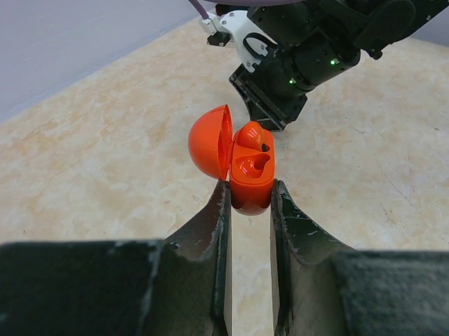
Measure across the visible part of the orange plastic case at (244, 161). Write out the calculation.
True size ≈ 4.6 cm
Edge pixels: (203, 115), (270, 190)
Apparent size = √((270 − 203)² + (190 − 115)²) = 101 px
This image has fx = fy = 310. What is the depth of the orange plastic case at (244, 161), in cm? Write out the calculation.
Depth = focal length × true size ÷ apparent size = 310 × 4.6 ÷ 101 = 14.1 cm
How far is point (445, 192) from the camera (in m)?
0.399
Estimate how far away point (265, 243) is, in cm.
35.9
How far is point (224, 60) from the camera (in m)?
0.641
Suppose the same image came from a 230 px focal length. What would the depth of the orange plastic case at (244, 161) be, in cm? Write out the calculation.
Depth = focal length × true size ÷ apparent size = 230 × 4.6 ÷ 101 = 10.5 cm
